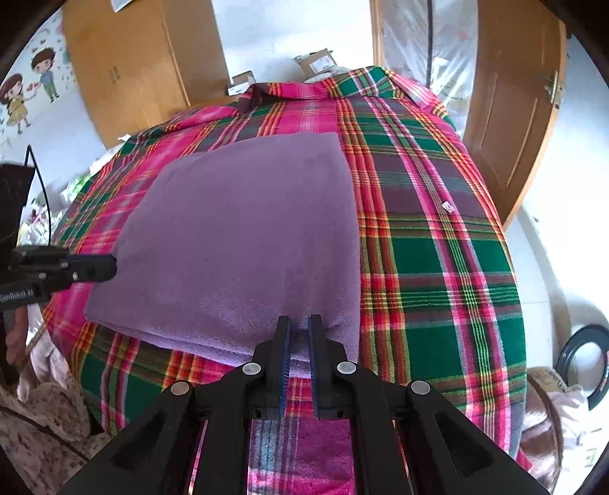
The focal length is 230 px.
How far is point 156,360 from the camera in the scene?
5.25 inches

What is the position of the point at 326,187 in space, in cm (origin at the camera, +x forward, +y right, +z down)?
(16.5, 1.7, -5.4)

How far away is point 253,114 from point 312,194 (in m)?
0.351

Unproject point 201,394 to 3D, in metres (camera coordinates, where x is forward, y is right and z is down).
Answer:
(0.063, -0.034, 0.044)

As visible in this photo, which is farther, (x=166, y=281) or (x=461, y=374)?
(x=166, y=281)

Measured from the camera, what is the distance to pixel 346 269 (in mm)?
129

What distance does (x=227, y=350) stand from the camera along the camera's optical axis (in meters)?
0.113

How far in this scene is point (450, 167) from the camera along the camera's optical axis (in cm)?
22.6

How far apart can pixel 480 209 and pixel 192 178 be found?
0.927 ft

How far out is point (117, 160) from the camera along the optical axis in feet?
1.321

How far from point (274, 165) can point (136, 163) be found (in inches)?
15.56

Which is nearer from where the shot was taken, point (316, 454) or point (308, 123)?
point (316, 454)

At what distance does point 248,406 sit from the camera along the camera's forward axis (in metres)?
0.061

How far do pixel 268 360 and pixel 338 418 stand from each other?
3.4 centimetres

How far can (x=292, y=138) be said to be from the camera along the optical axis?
0.214 metres

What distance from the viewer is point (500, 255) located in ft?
0.489

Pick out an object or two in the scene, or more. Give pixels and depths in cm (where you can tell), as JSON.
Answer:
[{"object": "plaid sheet", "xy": [437, 267], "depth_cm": 15.3}, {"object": "black ring", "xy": [581, 353]}, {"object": "wardrobe", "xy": [133, 56]}, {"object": "wooden door", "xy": [509, 114]}]

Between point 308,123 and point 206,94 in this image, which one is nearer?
point 308,123
